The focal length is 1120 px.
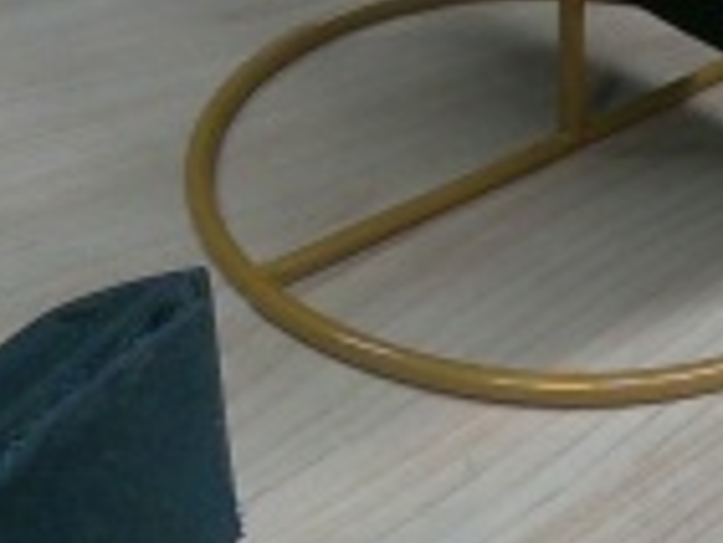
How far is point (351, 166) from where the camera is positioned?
248 mm

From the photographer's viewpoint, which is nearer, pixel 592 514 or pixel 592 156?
pixel 592 514

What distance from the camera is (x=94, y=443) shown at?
0.08 m

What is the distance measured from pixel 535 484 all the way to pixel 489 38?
15.0 centimetres

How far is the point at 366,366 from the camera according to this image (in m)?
0.20

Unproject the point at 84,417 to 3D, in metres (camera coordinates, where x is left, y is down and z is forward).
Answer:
(0.018, 0.010, 0.080)

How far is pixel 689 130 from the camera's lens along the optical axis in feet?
0.82

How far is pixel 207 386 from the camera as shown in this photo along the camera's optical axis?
94 millimetres

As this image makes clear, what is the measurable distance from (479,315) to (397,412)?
0.03 m

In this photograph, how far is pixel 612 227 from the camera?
224mm

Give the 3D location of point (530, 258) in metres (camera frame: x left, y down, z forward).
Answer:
(-0.033, -0.003, 0.218)

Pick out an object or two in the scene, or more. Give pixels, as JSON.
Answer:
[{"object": "ring", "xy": [571, 376]}]

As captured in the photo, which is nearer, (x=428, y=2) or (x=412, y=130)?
(x=412, y=130)

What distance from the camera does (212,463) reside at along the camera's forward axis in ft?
0.31

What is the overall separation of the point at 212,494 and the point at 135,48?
0.22 metres

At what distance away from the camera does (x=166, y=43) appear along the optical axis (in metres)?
0.30

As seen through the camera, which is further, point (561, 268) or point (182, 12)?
point (182, 12)

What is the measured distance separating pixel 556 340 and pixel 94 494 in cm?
12.9
